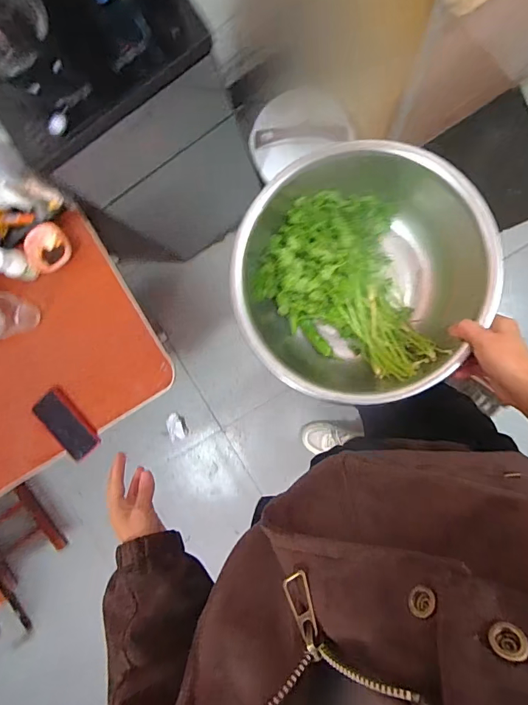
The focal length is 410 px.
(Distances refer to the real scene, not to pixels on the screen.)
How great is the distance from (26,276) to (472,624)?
961 millimetres

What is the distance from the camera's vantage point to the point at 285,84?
111.7 cm

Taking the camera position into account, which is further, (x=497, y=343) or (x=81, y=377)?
(x=81, y=377)

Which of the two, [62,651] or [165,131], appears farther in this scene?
[62,651]

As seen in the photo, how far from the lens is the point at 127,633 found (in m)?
0.42

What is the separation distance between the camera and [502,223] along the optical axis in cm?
121.3

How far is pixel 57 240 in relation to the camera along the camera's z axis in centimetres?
87.4

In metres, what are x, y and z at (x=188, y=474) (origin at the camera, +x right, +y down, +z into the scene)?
(-0.245, 0.394, 1.339)

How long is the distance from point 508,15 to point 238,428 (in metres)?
1.34

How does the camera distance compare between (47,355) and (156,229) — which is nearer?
(47,355)

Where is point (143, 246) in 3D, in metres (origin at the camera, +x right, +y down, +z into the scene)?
(-0.338, -0.295, 1.158)

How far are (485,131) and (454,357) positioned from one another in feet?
3.39

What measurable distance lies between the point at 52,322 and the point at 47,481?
685mm

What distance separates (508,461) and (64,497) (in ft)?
4.68

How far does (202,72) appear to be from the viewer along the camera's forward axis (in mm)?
998

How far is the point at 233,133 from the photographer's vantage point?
1.10 m

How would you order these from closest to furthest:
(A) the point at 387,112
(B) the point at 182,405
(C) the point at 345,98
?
(A) the point at 387,112 → (C) the point at 345,98 → (B) the point at 182,405

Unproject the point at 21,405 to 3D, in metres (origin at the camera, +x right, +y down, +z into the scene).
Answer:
(-0.553, 0.120, 0.945)

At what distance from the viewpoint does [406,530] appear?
9.01 inches

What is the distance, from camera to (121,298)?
2.920ft

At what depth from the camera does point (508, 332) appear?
0.42 meters

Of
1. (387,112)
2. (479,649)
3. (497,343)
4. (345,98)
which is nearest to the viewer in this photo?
(479,649)

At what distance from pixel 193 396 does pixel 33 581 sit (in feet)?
2.90
